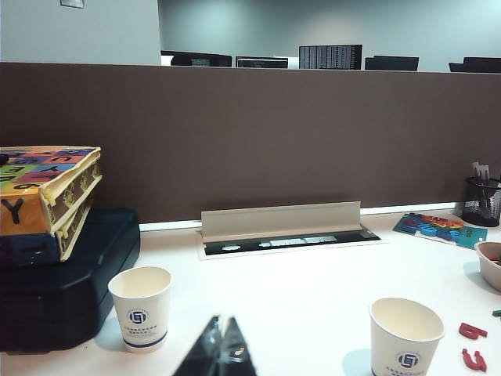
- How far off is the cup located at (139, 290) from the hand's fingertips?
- ~40 centimeters.
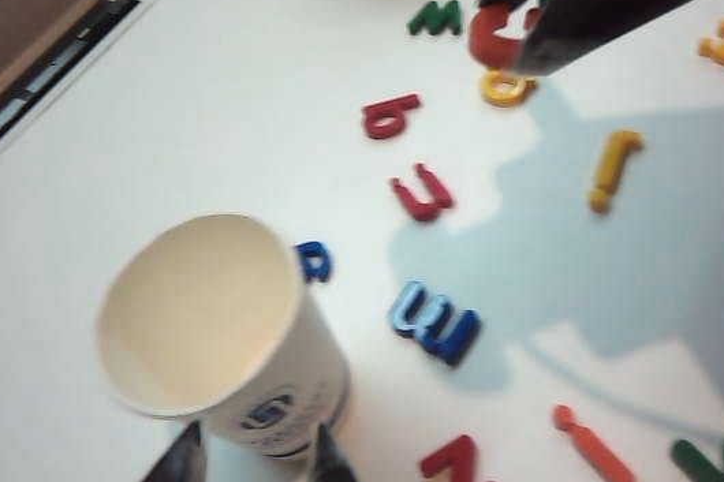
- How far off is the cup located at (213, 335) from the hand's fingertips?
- ~16 centimeters.
